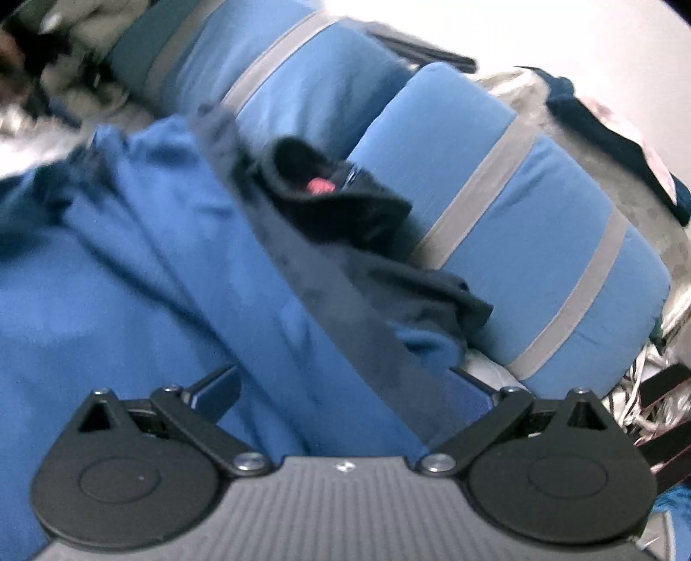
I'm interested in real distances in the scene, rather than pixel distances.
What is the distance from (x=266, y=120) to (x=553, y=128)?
0.498m

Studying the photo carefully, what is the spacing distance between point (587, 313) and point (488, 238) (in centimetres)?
19.8

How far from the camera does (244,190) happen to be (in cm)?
33.7

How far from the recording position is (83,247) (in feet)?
0.592

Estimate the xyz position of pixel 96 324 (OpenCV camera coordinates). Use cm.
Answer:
(-16.3, 2.1, 16.3)

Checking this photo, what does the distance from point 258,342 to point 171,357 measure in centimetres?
6.1

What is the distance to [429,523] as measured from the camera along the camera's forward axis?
0.040 m

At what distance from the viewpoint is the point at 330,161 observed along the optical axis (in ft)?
1.402

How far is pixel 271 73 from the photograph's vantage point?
402 millimetres

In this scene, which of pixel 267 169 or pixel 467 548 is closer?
pixel 467 548

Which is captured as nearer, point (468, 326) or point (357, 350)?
point (357, 350)

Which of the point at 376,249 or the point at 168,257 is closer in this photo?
the point at 168,257

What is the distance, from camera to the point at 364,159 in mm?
431

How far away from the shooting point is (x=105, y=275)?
186 millimetres

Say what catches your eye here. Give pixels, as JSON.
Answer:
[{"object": "dark navy band", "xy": [337, 302]}, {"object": "red tag", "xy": [320, 186]}]

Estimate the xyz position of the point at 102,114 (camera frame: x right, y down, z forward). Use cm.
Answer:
(-43.1, -31.8, 37.9)

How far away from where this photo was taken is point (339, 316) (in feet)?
0.873

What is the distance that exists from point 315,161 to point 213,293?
0.891 ft
